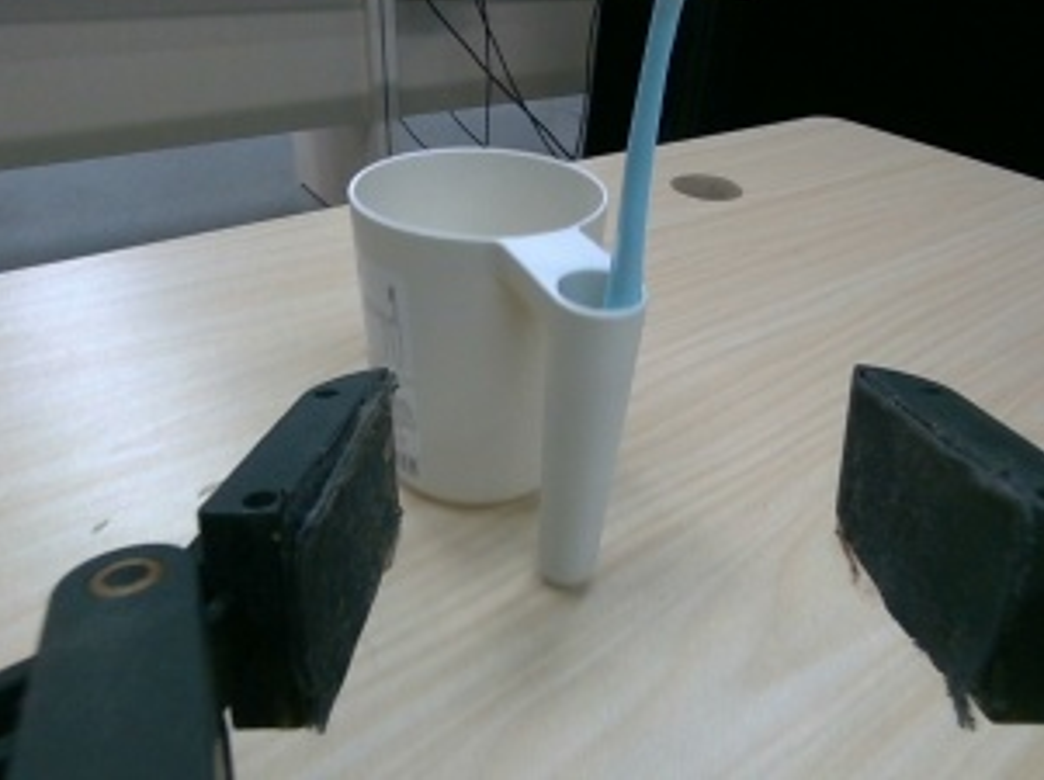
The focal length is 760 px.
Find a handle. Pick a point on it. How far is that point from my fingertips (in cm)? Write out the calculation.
Where the fingertips would meet: pixel (625, 414), depth ≈ 11.4 cm
Handle: pixel (553, 261), depth ≈ 18.1 cm
Ahead = object depth - fingertip depth = 18.1 - 11.4 = 6.7 cm
Right of the fingertips ≈ -1.2 cm
Down from the fingertips ≈ -3.2 cm
Total distance = √(ahead² + right² + down²) = √(6.7² + (-1.2)² + (-3.2)²) = 7.5 cm
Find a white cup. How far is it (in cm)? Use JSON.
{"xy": [508, 351], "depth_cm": 20.8}
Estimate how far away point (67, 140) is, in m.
1.305
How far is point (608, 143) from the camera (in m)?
1.528
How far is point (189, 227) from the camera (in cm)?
187.2
